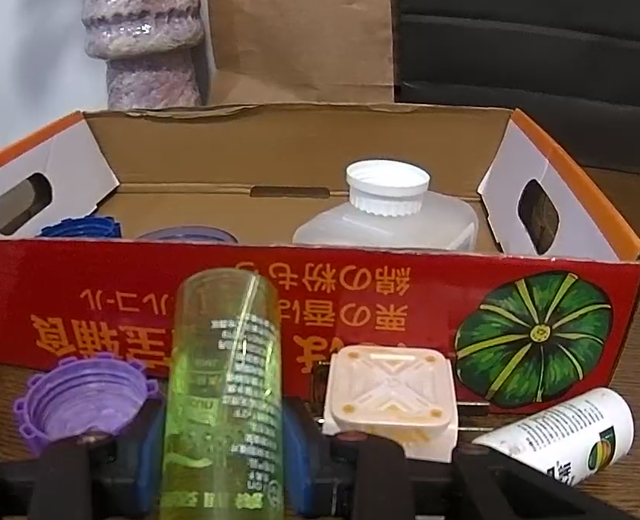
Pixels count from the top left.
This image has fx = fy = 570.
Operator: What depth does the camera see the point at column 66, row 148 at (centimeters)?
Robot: 37.9
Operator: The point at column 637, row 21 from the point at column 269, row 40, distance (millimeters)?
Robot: 380
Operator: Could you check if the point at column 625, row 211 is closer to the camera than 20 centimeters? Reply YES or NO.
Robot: NO
